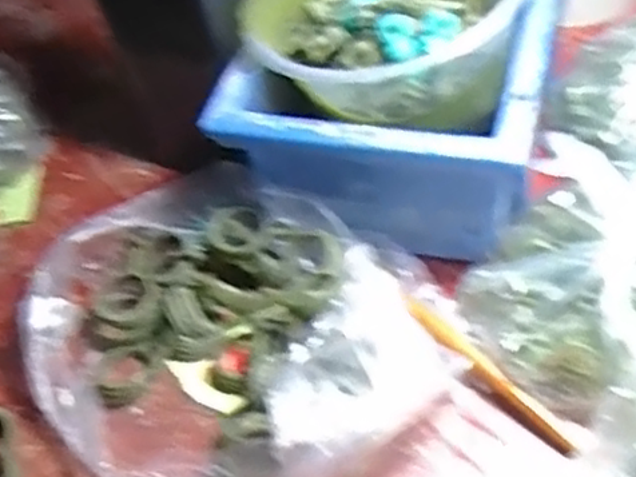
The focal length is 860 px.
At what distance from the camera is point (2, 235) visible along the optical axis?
16.42 inches

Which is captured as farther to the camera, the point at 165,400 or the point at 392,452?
the point at 165,400

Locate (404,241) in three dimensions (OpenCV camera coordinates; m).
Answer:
(0.037, 0.001, 0.364)

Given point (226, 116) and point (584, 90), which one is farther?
point (584, 90)

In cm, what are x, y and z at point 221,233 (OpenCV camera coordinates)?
(-3.8, -0.2, 36.2)

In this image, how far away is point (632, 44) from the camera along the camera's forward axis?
36.0 centimetres

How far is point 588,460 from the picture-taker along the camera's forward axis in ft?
0.939

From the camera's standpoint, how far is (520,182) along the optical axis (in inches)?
13.26

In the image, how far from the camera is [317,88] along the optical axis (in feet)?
1.047

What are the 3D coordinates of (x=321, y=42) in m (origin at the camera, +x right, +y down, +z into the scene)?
(0.002, -0.080, 0.351)

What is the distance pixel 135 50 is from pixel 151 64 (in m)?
0.011

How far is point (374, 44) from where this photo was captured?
33.2cm

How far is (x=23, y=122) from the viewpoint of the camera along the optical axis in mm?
422

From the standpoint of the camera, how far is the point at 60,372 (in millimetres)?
348

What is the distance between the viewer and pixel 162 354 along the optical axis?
0.350 m

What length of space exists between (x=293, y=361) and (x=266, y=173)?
86mm

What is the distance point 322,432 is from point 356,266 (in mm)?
72

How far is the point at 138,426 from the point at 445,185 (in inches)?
5.89

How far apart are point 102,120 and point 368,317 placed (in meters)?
0.228

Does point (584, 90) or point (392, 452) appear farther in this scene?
point (584, 90)

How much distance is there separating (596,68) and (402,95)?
9.9 cm
